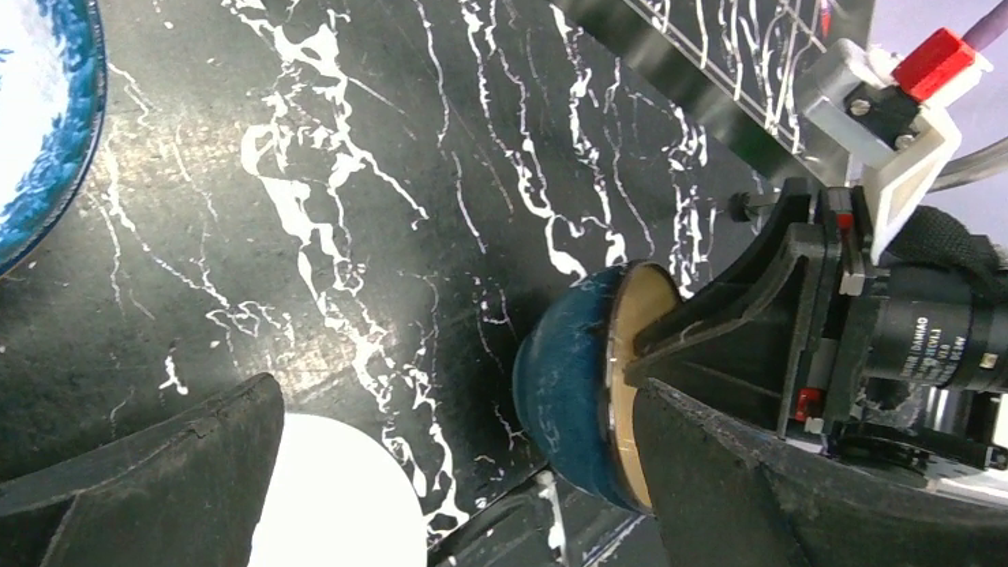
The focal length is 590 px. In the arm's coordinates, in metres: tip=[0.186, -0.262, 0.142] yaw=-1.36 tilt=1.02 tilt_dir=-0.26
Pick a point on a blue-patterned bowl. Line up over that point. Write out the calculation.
Blue-patterned bowl: pixel (0, 42)
Going straight down, the gripper lands at: (282, 355)
Offset right in the picture ≈ -0.093 m
Offset up in the picture ≈ 0.083 m
Picture right, in the arm's axes = (cos(yaw), sin(yaw)) = (cos(-1.36), sin(-1.36)) = (0.209, -0.978)
Picture up, in the arm's axes = (-sin(yaw), cos(yaw)) = (0.978, 0.209)
Move = offset right × picture right + offset up × picture up = -0.093 × (0.209, -0.978) + 0.083 × (0.978, 0.209) = (0.062, 0.108) m
Goal = tip + move = (0.186, -0.262) + (0.062, 0.108) = (0.248, -0.154) m
Distance to move = √(0.062² + 0.108²) = 0.125 m
Already lined up (within 0.02 m)? 0.125 ≥ 0.02, so no
